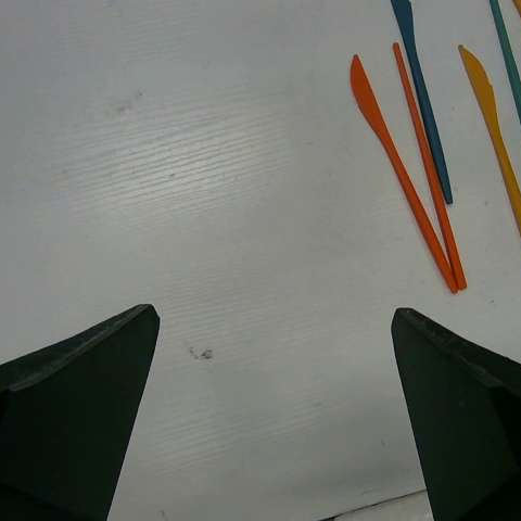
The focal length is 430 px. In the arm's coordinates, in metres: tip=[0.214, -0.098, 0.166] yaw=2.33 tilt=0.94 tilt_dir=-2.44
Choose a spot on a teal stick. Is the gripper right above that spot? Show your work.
Teal stick: pixel (519, 97)
Going straight down, the gripper lands at: (266, 302)
Offset right in the picture ≈ 0.185 m
Offset up in the picture ≈ 0.151 m
Picture right, in the arm's axes = (cos(yaw), sin(yaw)) = (cos(2.33), sin(2.33)) = (-0.688, 0.725)
Picture up, in the arm's axes = (-sin(yaw), cos(yaw)) = (-0.725, -0.688)
Move = offset right × picture right + offset up × picture up = 0.185 × (-0.688, 0.725) + 0.151 × (-0.725, -0.688) = (-0.237, 0.030) m
New position = tip + move = (0.214, -0.098) + (-0.237, 0.030) = (-0.023, -0.068) m
Distance to move = √((-0.237)² + 0.030²) = 0.239 m
Lined up (within 0.02 m)? 0.239 ≥ 0.02, so no
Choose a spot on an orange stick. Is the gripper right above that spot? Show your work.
Orange stick: pixel (432, 178)
Going straight down, the gripper lands at: (266, 302)
Offset right in the picture ≈ 0.119 m
Offset up in the picture ≈ 0.090 m
Picture right, in the arm's axes = (cos(yaw), sin(yaw)) = (cos(2.33), sin(2.33)) = (-0.688, 0.725)
Picture up, in the arm's axes = (-sin(yaw), cos(yaw)) = (-0.725, -0.688)
Move = offset right × picture right + offset up × picture up = 0.119 × (-0.688, 0.725) + 0.090 × (-0.725, -0.688) = (-0.147, 0.024) m
New position = tip + move = (0.214, -0.098) + (-0.147, 0.024) = (0.067, -0.074) m
Distance to move = √((-0.147)² + 0.024²) = 0.149 m
Lined up (within 0.02 m)? 0.149 ≥ 0.02, so no
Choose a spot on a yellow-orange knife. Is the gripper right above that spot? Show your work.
Yellow-orange knife: pixel (481, 84)
Going straight down, the gripper lands at: (266, 302)
Offset right in the picture ≈ 0.157 m
Offset up in the picture ≈ 0.161 m
Picture right, in the arm's axes = (cos(yaw), sin(yaw)) = (cos(2.33), sin(2.33)) = (-0.688, 0.725)
Picture up, in the arm's axes = (-sin(yaw), cos(yaw)) = (-0.725, -0.688)
Move = offset right × picture right + offset up × picture up = 0.157 × (-0.688, 0.725) + 0.161 × (-0.725, -0.688) = (-0.225, 0.003) m
New position = tip + move = (0.214, -0.098) + (-0.225, 0.003) = (-0.011, -0.095) m
Distance to move = √((-0.225)² + 0.003²) = 0.225 m
Lined up (within 0.02 m)? 0.225 ≥ 0.02, so no
